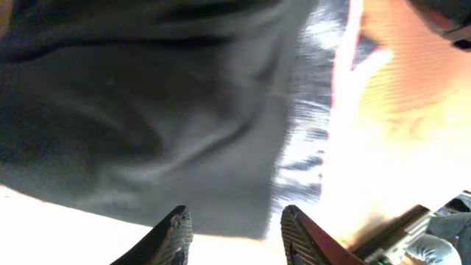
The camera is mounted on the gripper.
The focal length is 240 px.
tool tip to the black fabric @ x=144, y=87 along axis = 0.066 m
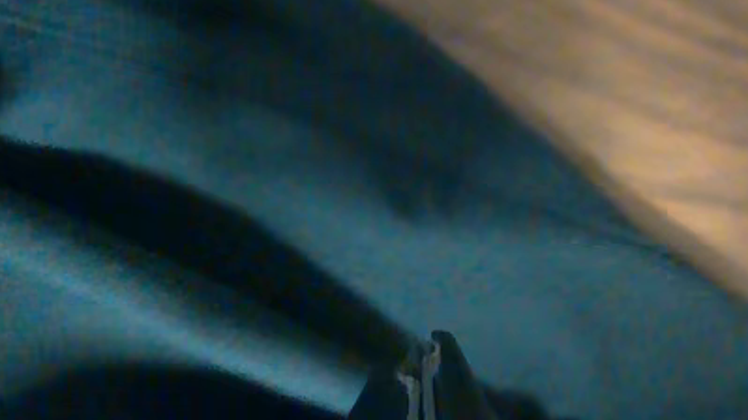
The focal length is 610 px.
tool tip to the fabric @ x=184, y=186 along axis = 0.034 m
